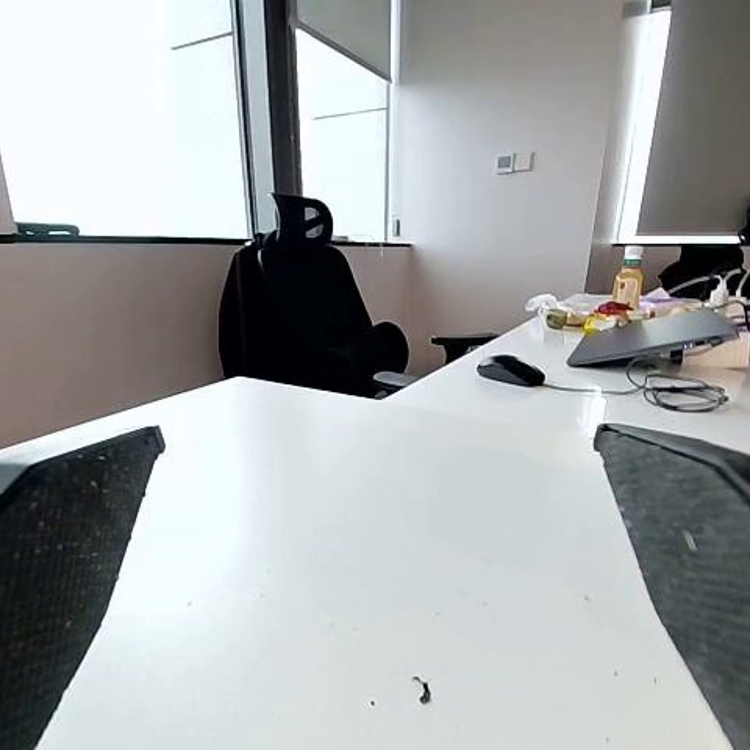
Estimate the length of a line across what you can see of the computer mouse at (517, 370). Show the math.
Real size: about 9.6 cm
Edges: (479, 363), (544, 376)
Size in the image = sqrt((544 - 479)^2 + (376 - 363)^2) = 66 px
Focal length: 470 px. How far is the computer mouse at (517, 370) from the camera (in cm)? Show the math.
Distance from the camera = focal length * real size / size in the image = 470 * 9.6 / 66 = 68.4 cm
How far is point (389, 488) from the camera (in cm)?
39.4
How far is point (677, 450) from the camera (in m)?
0.071
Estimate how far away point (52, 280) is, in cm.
104.8
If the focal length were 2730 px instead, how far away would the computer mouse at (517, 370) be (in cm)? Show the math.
Distance from the camera = focal length * real size / size in the image = 2730 * 9.6 / 66 = 397.1 cm
